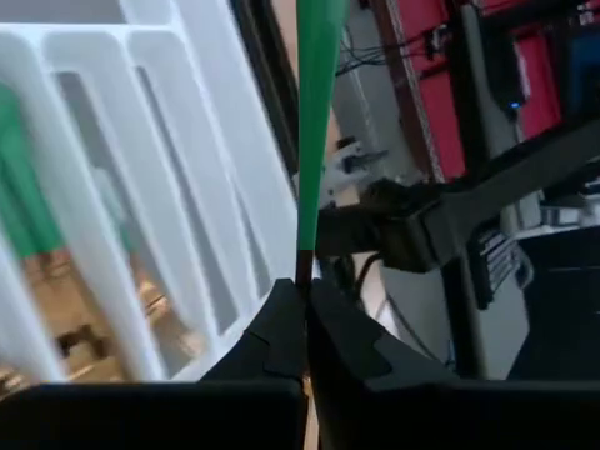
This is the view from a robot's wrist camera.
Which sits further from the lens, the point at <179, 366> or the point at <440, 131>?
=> point at <440, 131>
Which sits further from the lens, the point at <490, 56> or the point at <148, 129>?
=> point at <490, 56>
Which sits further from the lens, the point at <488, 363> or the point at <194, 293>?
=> point at <488, 363>
